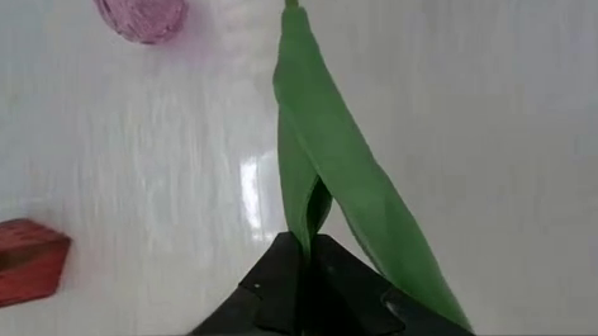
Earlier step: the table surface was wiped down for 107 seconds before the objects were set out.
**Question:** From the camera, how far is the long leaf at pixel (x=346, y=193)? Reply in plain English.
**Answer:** Looks like 0.101 meters.

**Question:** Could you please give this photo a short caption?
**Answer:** Long green strip above a pale, shiny surface

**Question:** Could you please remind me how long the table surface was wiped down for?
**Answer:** 107 seconds

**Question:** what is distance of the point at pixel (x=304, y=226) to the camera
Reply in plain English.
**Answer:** Around 0.102 meters.

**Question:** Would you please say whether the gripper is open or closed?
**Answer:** Closed, on the green strip

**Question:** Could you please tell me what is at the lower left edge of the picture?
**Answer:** It is a red, block-like object that is partly out of view.

